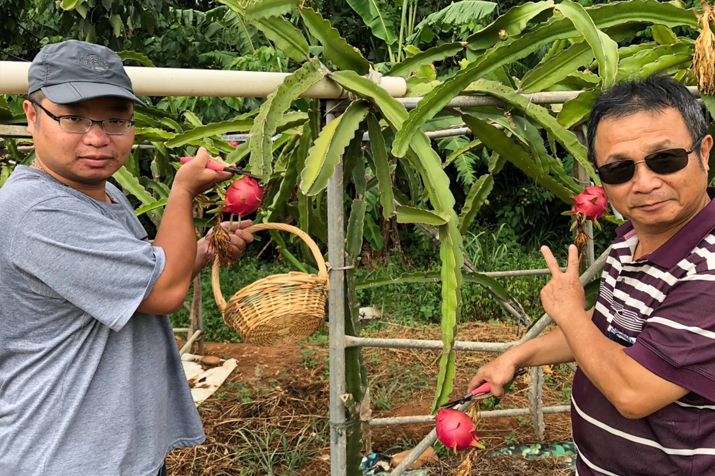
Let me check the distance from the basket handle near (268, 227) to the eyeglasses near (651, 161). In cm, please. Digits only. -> 76
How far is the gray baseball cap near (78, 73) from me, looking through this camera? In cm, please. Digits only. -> 144
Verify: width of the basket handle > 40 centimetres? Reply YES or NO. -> NO.
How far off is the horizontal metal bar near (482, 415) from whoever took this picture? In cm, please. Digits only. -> 260
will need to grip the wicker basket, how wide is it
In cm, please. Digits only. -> 24
